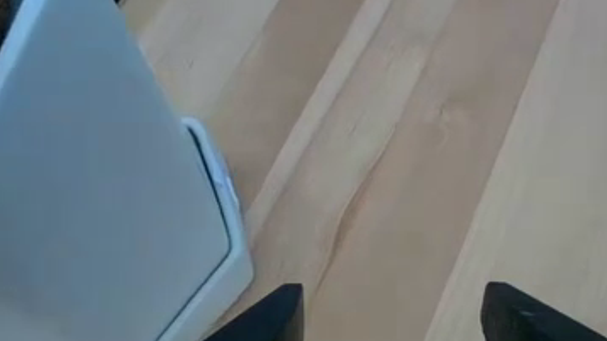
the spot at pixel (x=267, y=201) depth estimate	24.8 centimetres
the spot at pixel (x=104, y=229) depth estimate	15.2 centimetres
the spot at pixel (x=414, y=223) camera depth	22.4 centimetres
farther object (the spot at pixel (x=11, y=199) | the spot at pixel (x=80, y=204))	The spot at pixel (x=80, y=204)
